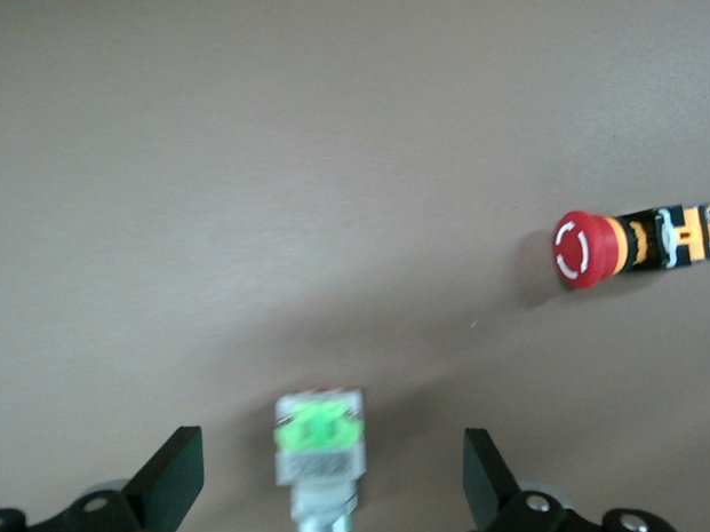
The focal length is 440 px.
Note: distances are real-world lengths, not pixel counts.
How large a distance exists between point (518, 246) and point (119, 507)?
206mm

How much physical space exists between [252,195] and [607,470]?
23.9 cm

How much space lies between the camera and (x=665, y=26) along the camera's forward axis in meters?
0.25

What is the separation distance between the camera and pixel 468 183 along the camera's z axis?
235 millimetres

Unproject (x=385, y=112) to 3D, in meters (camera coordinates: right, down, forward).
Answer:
(0.016, -0.081, 0.234)

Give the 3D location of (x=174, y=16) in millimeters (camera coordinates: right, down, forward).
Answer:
(-94, -129, 231)

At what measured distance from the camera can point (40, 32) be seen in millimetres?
227

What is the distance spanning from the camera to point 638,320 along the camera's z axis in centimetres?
23.8

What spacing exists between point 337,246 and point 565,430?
0.511ft

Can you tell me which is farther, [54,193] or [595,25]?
[595,25]

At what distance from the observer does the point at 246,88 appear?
23.1 cm

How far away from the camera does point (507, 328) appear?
0.23m

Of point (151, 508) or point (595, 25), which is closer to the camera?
point (151, 508)

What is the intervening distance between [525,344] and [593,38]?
0.572 ft

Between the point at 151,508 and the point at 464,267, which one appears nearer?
the point at 151,508

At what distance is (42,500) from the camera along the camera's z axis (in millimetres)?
216

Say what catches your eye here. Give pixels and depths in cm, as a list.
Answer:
- green-faced whitish switch (319, 443): 19.9 cm

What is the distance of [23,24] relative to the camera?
226 millimetres
